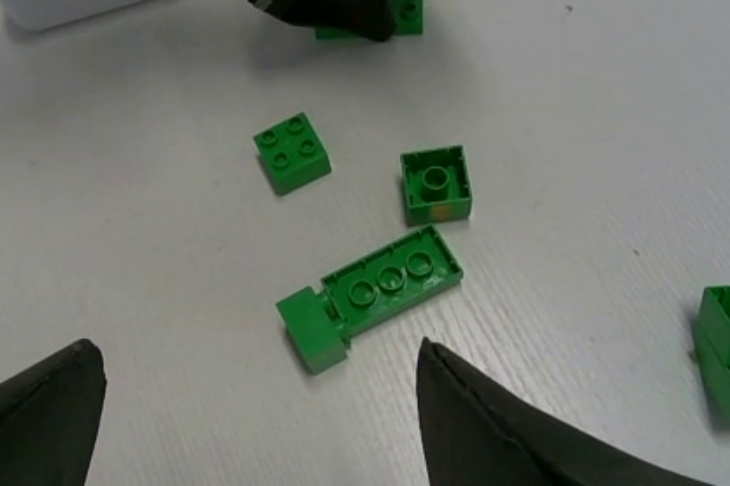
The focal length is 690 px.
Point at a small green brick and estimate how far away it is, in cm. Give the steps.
Pixel: (293, 153)
Edge pixels: (277, 124), (306, 182)
Size in pixels = √((306 - 277)² + (182 - 124)²) = 65 px
True size ≈ 3.5 cm
Distance from the camera = focal length · true size / size in pixels = 690 · 3.5 / 65 = 37.2 cm
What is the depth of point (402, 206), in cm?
36.6
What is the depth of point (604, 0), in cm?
38.8
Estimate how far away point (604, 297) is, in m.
0.33
